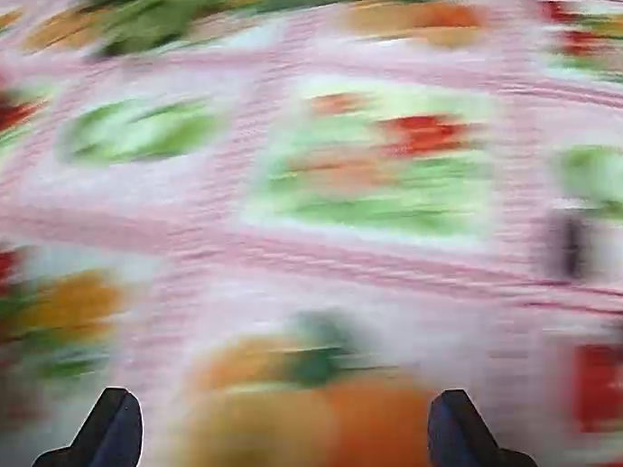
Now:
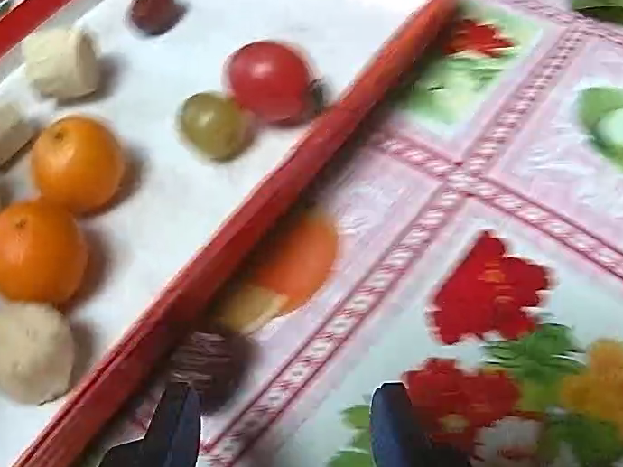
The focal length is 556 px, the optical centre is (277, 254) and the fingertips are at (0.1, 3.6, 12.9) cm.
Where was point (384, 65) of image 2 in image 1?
out of view
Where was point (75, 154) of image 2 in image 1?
out of view
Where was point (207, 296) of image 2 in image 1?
out of view
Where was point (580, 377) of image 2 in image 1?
[35, 307]
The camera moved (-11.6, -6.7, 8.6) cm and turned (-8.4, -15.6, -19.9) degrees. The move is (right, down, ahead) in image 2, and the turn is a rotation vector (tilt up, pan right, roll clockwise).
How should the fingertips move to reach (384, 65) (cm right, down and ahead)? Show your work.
In image 1: out of view, so can't triangulate
Depth by eye ~ 17.8 cm
Right of the camera ~ 3.6 cm
Down from the camera ~ -6.4 cm
Offset = (right, down, depth) - fingertips = (3.6, -6.4, 17.8) - (0.1, 3.6, 12.9) = (3.5, -10.0, 4.9) cm
Between the fingers? no
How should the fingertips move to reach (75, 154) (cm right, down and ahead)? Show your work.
In image 1: out of view, so can't triangulate
Depth by eye ~ 17.9 cm
Right of the camera ~ -6.9 cm
Down from the camera ~ -3.4 cm
Offset = (right, down, depth) - fingertips = (-6.9, -3.4, 17.9) - (0.1, 3.6, 12.9) = (-7.0, -7.0, 5.0) cm
Between the fingers? no
